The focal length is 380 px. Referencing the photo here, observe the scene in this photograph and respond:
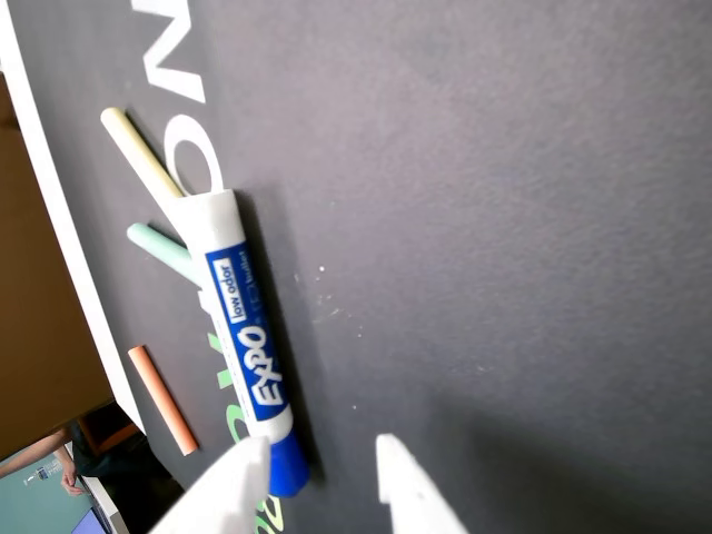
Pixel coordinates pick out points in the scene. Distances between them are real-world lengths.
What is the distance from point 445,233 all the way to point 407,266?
0.014 meters

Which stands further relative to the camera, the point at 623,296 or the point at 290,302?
the point at 290,302

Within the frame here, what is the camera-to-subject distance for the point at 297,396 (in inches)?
5.83

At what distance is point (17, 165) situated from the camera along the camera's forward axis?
0.379 metres

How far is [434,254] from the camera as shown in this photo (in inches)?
3.37

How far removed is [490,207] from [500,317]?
0.076 feet

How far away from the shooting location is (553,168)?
65 mm

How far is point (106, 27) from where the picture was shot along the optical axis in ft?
0.498

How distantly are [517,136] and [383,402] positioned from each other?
0.081 m

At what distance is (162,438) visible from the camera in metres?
0.319

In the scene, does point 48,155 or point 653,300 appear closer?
point 653,300

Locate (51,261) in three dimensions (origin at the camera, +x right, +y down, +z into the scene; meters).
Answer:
(-0.319, -0.011, 0.407)

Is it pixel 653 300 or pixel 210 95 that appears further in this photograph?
pixel 210 95

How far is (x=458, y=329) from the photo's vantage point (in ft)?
0.289

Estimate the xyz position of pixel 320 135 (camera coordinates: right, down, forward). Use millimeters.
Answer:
(-8, -34, 96)

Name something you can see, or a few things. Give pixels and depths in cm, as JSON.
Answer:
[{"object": "marker", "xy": [246, 335], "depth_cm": 12.9}]

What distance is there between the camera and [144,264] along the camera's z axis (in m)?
0.212

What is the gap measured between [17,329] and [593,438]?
50.0 cm
